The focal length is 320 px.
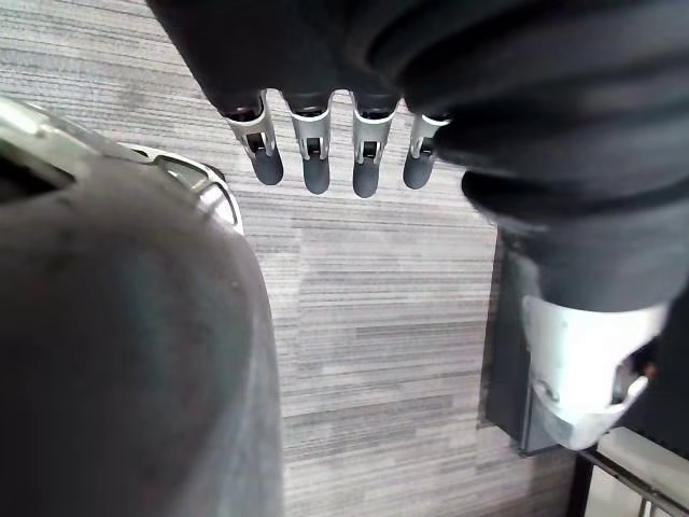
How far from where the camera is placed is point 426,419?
2.485ft

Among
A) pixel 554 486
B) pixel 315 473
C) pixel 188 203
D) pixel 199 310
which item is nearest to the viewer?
pixel 199 310

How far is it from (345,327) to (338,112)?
41.8cm

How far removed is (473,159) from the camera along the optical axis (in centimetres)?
6.6

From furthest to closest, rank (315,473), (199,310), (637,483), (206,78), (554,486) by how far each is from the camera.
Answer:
(554,486)
(637,483)
(315,473)
(199,310)
(206,78)

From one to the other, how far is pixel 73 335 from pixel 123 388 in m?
0.018

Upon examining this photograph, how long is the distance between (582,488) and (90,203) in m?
1.311

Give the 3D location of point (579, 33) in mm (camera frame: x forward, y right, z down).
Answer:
(43, 29, -31)

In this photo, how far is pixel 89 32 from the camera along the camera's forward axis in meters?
0.472

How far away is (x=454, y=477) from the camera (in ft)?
2.631

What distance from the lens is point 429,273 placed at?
2.364 feet

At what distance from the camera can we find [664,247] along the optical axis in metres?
0.061

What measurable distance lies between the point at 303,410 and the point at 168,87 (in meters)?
0.619

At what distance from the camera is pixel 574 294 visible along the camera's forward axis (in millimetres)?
74

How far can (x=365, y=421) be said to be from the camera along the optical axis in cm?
70.6

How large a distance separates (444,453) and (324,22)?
0.897 m

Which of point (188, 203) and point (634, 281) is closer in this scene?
point (634, 281)

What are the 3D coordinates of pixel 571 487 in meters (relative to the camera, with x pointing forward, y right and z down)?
(0.953, 0.632, 0.637)

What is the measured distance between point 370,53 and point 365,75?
15mm

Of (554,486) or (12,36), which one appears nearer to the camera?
(12,36)

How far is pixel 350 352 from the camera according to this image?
0.680 metres

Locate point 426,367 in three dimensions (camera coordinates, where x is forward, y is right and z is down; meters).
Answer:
(0.744, 0.165, 0.225)
